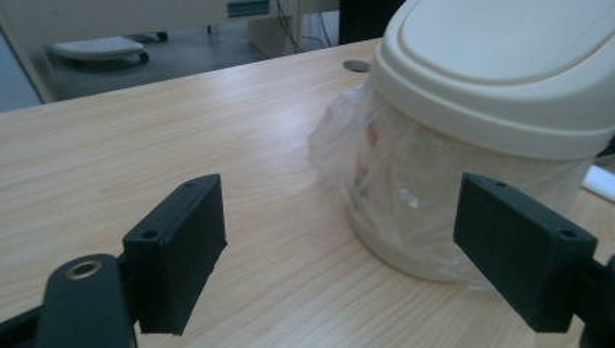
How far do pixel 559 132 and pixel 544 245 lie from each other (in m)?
0.10

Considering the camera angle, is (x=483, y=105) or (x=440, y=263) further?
(x=440, y=263)

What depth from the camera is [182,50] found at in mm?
1850

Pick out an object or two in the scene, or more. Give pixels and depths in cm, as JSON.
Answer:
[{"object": "bin", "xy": [493, 87], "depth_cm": 13.7}]

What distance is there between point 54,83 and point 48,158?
1526mm

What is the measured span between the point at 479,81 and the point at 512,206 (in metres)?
0.09

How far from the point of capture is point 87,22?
115.6cm

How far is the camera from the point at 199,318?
0.20 meters

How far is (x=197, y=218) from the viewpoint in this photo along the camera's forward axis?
0.257ft

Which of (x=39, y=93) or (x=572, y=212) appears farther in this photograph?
(x=39, y=93)

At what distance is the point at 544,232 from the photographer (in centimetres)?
6.6

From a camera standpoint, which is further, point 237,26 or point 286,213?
point 237,26

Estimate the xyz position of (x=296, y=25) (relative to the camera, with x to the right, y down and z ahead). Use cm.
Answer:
(-5.5, -73.6, 155.0)

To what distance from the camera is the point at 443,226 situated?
182 millimetres

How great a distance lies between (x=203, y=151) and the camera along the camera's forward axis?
1.061 feet

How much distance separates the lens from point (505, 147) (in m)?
0.14

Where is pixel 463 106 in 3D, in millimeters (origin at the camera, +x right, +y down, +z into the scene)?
(71, -31, 142)

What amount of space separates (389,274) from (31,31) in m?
1.45
